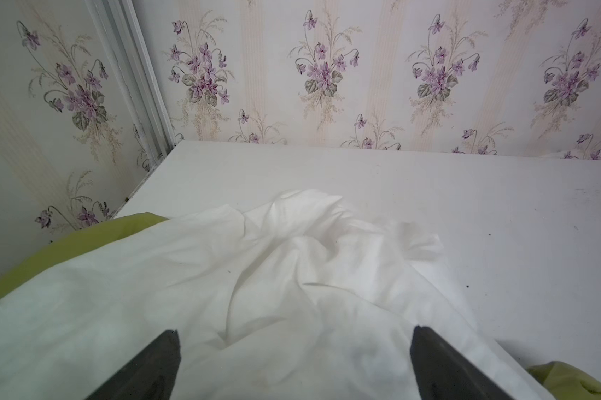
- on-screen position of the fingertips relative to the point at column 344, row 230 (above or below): below
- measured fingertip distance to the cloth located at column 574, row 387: 17.8 cm
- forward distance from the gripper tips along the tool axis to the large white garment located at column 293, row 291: 7.1 cm
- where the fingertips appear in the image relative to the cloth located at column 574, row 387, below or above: above
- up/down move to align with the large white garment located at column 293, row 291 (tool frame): down by 4.7 cm
